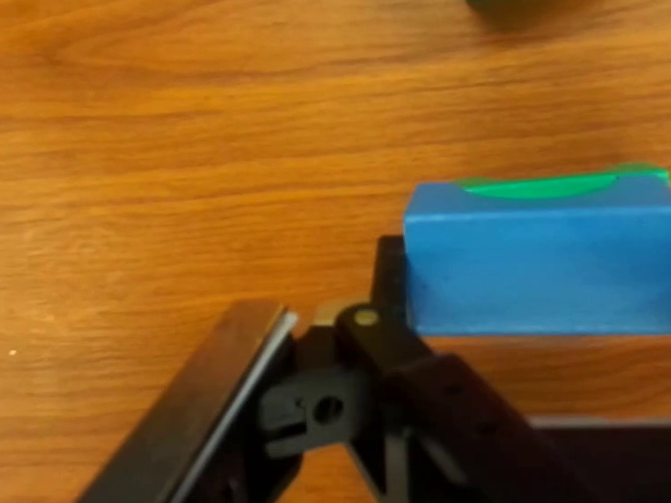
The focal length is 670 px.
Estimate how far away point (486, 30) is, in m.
0.24
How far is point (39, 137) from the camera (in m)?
0.27
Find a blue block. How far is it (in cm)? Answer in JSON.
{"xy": [547, 274], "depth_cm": 15.0}
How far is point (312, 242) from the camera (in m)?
0.26
